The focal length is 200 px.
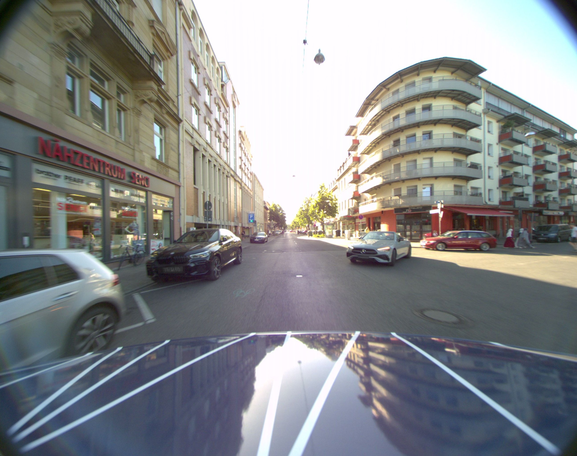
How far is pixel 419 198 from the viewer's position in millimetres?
20493

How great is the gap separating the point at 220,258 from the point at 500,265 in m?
11.2

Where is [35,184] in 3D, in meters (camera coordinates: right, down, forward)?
(-7.17, -1.30, 5.71)

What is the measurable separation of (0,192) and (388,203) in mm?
25314

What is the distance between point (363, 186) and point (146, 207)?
25222 mm

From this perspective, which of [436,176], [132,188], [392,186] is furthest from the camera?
[392,186]

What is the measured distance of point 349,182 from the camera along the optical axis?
4008 centimetres

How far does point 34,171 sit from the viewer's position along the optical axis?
18.5 feet

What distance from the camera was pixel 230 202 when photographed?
24.4m

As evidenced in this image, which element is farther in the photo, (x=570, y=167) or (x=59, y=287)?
(x=570, y=167)

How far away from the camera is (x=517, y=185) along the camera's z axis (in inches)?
1017

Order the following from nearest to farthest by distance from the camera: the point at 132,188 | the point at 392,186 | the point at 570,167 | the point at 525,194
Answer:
the point at 132,188, the point at 392,186, the point at 525,194, the point at 570,167

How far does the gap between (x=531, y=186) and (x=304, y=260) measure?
4076 centimetres

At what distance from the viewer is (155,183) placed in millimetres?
10640

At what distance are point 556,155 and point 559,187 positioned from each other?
5.30 meters

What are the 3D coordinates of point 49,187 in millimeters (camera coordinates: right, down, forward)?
(-7160, -1274, 6038)

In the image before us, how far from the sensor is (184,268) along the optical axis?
6254mm

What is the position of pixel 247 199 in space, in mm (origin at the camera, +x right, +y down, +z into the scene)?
(-7269, -5273, 34788)

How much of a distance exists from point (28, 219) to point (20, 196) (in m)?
0.61

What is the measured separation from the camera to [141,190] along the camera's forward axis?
9.60 meters

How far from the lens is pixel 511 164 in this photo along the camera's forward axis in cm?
2619

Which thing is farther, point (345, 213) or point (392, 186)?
point (345, 213)

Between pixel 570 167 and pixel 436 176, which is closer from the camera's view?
pixel 436 176
